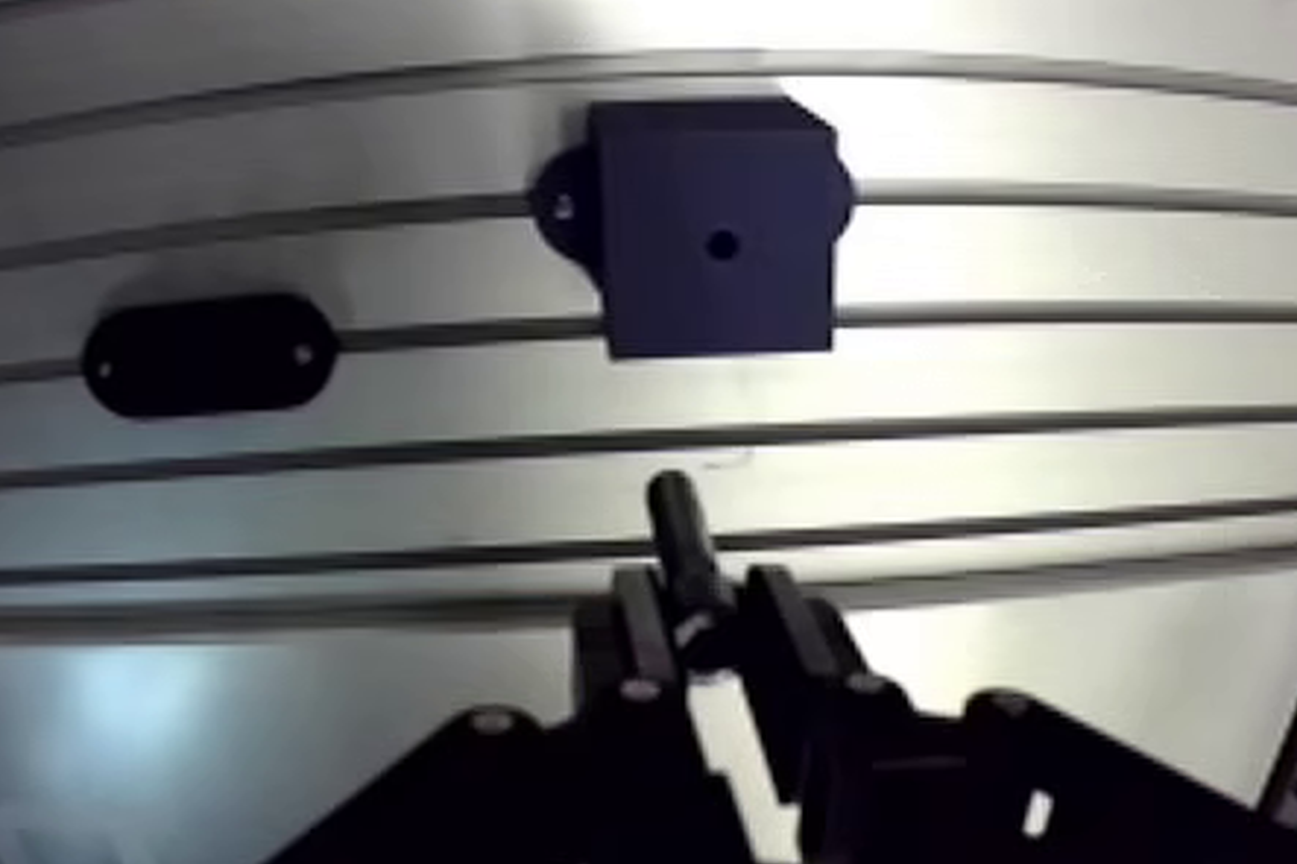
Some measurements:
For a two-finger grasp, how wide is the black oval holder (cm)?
Approx. 4.6 cm

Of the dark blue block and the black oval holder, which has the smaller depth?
The dark blue block

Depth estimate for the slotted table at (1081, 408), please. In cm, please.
Approx. 43.6 cm

